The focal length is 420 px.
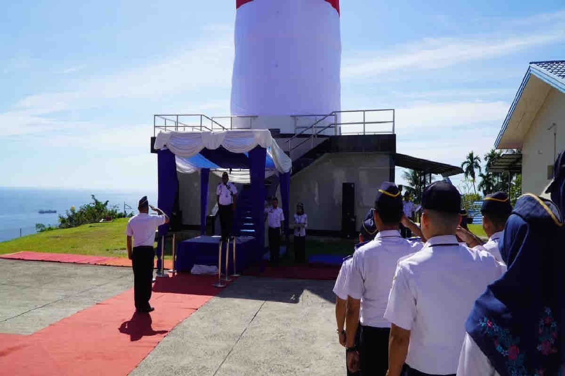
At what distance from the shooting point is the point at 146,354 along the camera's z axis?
514cm

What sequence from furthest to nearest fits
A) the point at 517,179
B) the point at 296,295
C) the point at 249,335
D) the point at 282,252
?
the point at 517,179 → the point at 282,252 → the point at 296,295 → the point at 249,335

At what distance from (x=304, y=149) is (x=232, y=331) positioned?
1207 centimetres

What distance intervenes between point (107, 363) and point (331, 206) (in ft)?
43.4

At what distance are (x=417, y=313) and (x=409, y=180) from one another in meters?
41.0

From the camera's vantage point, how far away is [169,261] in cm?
1209

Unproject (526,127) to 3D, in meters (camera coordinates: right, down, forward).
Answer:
(7.75, -1.92, 13.27)

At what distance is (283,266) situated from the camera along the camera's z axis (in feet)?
38.0

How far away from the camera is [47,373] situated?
4547 mm

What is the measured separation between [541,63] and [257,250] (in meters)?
8.21

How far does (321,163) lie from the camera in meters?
17.4

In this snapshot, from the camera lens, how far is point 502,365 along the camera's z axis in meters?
1.46

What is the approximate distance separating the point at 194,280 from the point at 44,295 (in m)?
2.95

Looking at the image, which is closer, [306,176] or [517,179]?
[306,176]

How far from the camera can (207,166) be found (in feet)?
47.4

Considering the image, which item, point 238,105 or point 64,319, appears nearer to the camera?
point 64,319

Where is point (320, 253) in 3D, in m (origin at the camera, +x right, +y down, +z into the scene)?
(1.27, 2.16, 13.84)

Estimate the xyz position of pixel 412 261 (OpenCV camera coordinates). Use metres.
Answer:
(0.66, 0.38, 2.14)

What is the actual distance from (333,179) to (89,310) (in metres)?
11.8

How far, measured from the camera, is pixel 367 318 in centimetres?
312

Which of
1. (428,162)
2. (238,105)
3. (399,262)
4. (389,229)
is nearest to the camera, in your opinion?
(399,262)

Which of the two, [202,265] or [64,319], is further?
[202,265]

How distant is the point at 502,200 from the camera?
357 cm
